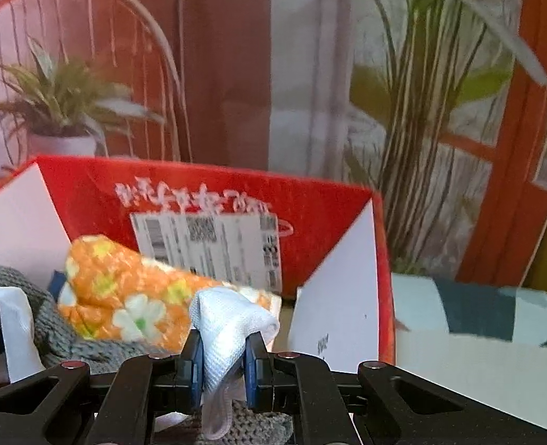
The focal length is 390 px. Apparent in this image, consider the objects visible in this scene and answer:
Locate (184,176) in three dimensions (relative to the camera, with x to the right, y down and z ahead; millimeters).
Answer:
(-69, -36, 300)

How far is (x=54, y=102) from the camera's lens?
50.3cm

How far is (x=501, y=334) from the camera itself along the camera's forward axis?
1.083 feet

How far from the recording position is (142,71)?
0.459m

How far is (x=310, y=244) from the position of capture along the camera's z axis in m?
0.311

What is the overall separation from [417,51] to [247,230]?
0.894 ft

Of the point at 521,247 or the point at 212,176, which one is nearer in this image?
the point at 212,176

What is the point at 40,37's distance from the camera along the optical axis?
447 millimetres

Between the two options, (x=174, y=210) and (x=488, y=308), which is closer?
(x=174, y=210)

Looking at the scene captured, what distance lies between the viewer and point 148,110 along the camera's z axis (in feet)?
1.607

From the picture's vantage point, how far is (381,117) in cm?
43.6

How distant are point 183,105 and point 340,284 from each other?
0.333m

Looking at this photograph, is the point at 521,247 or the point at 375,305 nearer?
the point at 375,305

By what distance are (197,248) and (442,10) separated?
351mm

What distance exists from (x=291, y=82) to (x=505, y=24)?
263mm

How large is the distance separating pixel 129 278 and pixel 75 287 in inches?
1.71

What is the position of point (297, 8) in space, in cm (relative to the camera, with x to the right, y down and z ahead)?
(3.2, -23.4, 38.6)

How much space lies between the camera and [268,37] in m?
0.411

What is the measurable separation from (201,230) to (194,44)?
0.247m

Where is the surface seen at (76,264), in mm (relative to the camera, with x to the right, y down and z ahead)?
(-145, 30, 263)

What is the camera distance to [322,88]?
0.433 m

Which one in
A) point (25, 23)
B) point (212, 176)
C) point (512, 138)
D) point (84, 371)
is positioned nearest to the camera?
point (84, 371)

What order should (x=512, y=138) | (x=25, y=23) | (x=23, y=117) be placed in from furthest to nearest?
(x=23, y=117) → (x=25, y=23) → (x=512, y=138)
